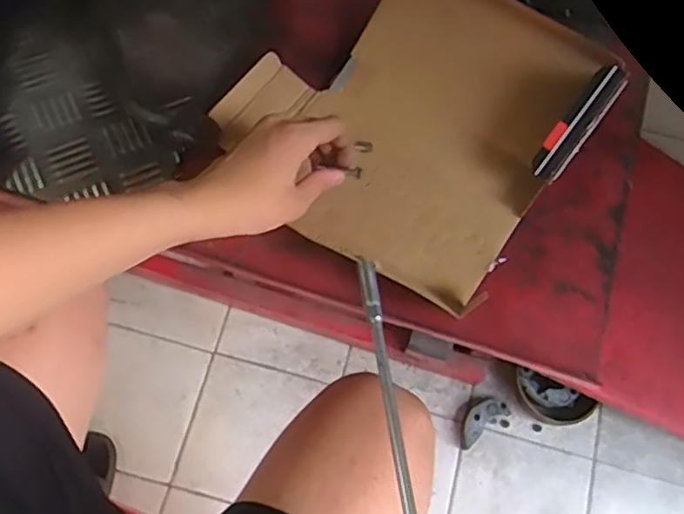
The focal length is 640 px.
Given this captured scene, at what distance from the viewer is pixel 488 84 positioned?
542mm

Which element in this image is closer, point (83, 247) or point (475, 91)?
point (83, 247)

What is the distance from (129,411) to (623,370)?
2.313ft

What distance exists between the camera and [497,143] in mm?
553

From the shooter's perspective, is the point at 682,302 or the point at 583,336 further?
the point at 682,302

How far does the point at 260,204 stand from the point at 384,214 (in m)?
0.139

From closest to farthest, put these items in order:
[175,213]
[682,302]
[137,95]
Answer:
[175,213], [137,95], [682,302]

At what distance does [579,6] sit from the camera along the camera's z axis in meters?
0.540

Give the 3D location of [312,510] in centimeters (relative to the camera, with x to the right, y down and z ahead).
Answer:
(-2.1, 18.0, 45.4)

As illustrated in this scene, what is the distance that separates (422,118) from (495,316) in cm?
18.3

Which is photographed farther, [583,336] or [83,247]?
[583,336]

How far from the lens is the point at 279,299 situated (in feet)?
3.020

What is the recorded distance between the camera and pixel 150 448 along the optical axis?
3.015ft

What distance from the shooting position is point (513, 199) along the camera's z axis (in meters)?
0.552

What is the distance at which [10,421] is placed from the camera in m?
0.467

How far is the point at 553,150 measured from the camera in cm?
51.0

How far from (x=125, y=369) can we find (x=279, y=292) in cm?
26.2

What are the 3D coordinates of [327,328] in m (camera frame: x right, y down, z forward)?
(-0.021, 0.105, 0.942)

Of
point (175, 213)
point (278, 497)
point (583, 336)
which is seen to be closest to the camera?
point (175, 213)

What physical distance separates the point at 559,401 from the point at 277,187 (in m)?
0.657

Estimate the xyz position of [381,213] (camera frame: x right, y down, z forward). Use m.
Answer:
(0.034, -0.037, 0.548)

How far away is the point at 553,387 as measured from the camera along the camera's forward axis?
935mm

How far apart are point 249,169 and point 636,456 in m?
0.778
